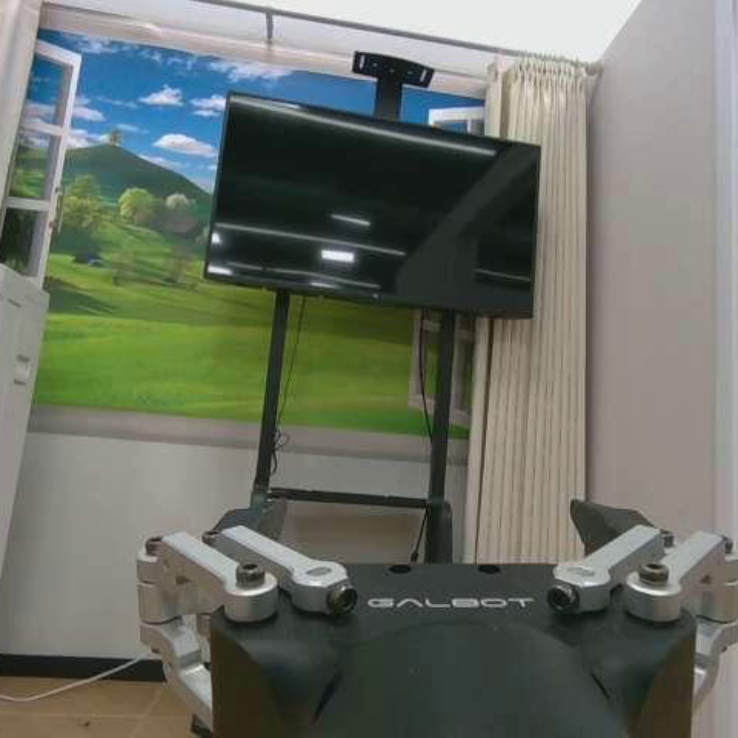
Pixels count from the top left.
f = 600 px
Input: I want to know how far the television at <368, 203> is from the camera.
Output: Roughly 178.1 centimetres.
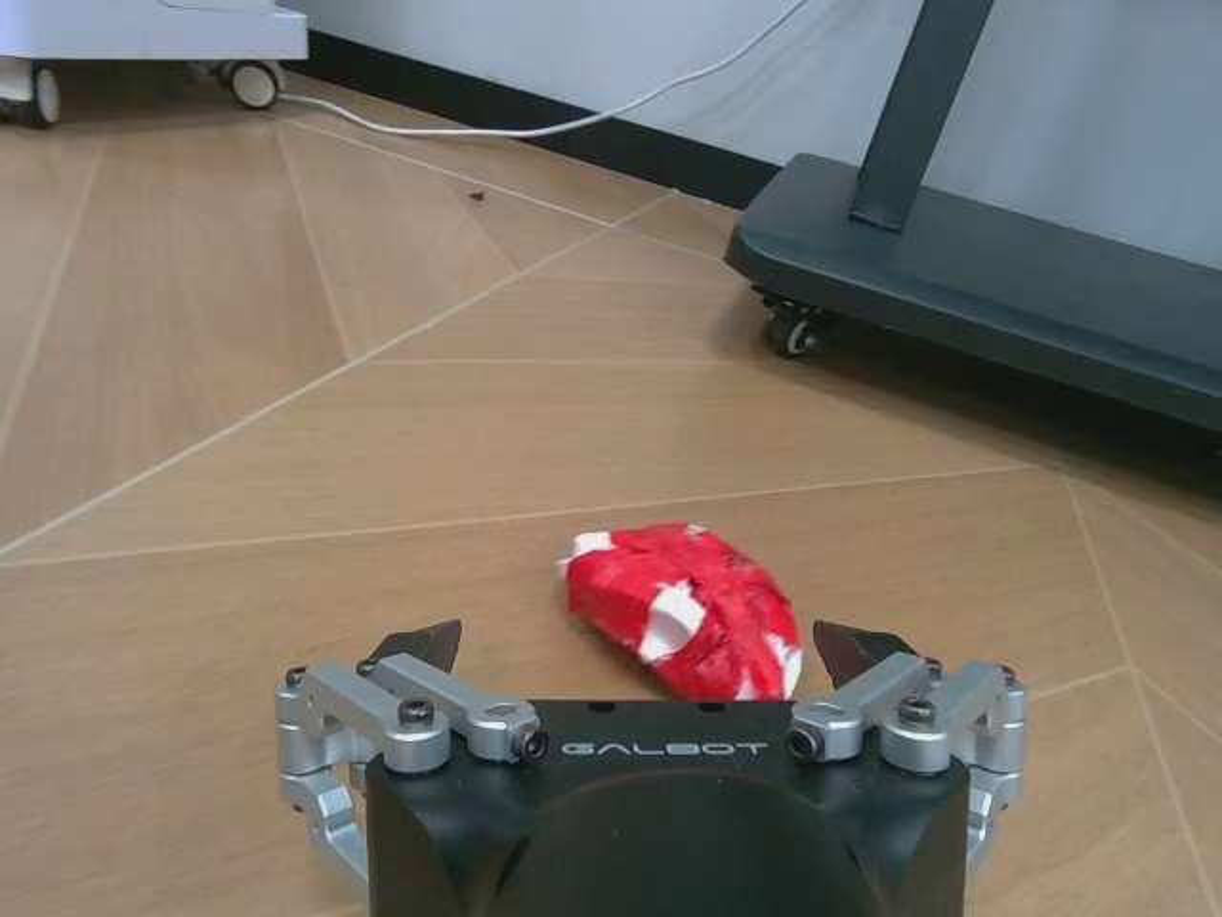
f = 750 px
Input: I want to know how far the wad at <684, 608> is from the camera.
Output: Roughly 24.0 centimetres.
